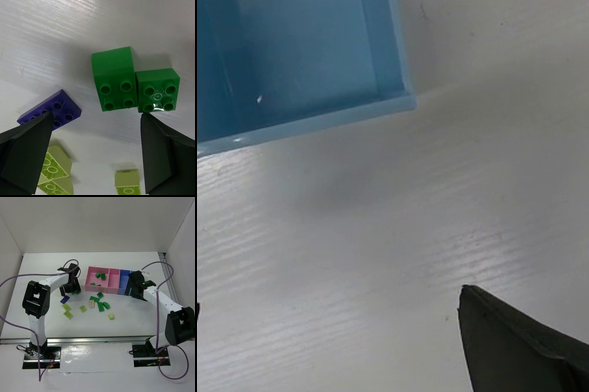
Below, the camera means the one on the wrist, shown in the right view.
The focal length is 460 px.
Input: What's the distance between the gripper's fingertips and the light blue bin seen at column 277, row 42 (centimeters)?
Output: 12.1
